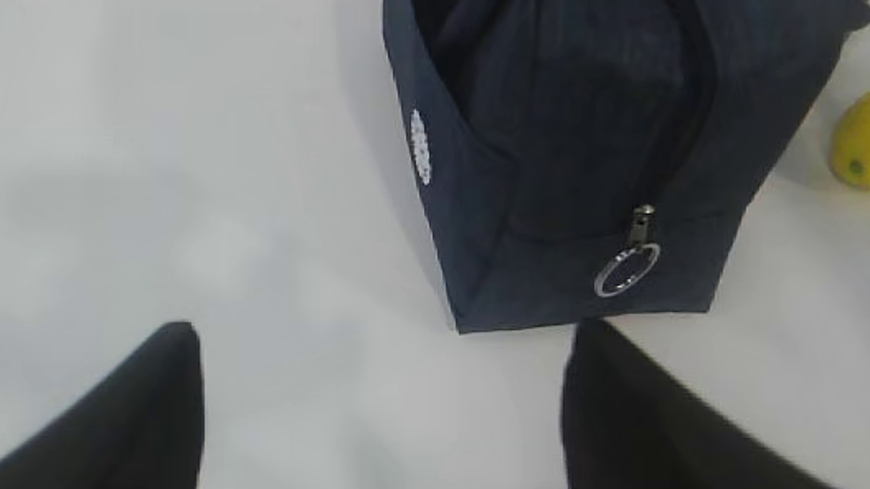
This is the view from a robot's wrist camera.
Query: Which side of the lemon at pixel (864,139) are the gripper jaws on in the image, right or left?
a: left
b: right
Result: a
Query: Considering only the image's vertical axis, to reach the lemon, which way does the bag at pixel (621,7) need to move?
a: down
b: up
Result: a
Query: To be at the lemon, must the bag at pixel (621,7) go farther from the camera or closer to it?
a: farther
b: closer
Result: a
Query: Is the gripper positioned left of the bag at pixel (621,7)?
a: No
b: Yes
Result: b
